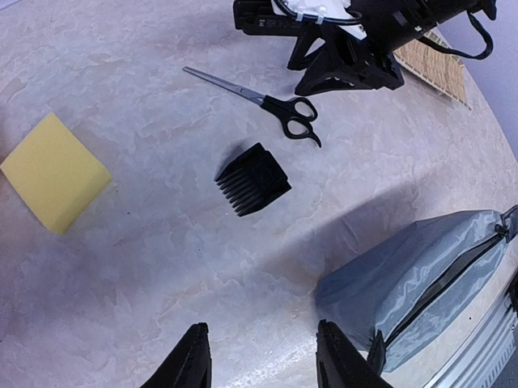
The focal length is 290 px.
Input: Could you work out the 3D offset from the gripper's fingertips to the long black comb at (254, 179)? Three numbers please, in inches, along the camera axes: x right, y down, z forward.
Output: (-0.2, -2.5, 6.3)
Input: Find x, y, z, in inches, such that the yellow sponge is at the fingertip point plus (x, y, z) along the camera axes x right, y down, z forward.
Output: (-6.6, -2.6, 3.8)
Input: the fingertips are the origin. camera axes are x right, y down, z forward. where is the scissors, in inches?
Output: (1.0, -5.4, 7.7)
